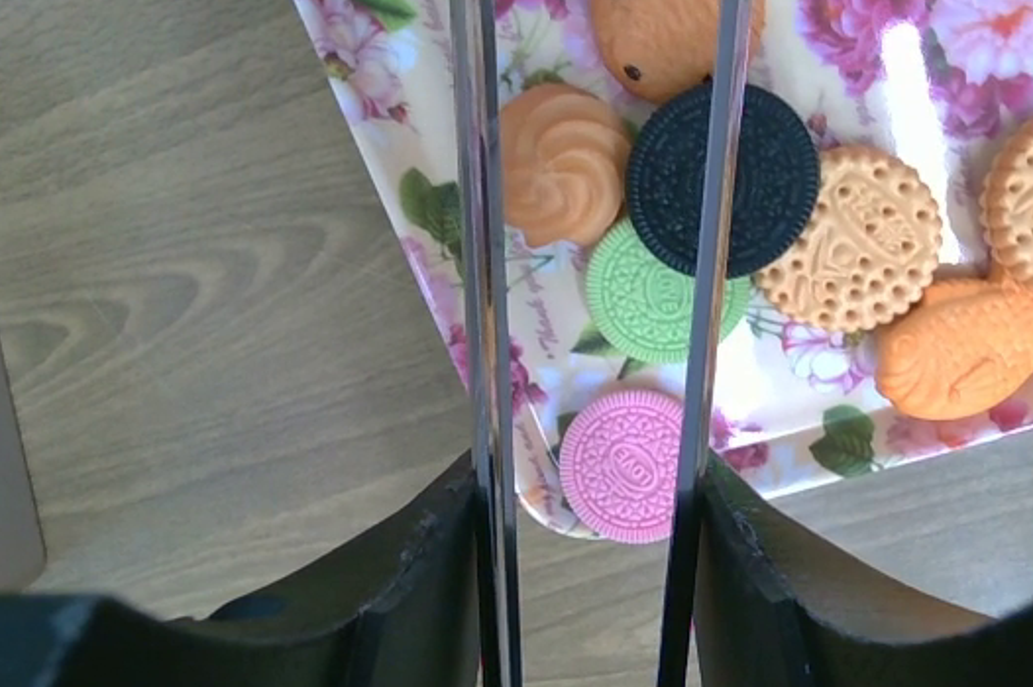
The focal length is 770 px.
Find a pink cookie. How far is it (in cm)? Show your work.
Pixel: (619, 446)
Edge pixels: (620, 393), (620, 540)
Apparent size = 540 - 393 = 147 px
Physical size ≈ 4.3 cm
Depth = focal length * physical size / apparent size = 770 * 4.3 / 147 = 22.5 cm
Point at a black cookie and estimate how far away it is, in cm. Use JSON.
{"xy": [776, 169], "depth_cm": 17.7}
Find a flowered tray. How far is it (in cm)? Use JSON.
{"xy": [1030, 2], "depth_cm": 18.0}
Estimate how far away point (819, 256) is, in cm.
19.5
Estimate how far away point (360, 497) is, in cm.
25.3
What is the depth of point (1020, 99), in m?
0.188
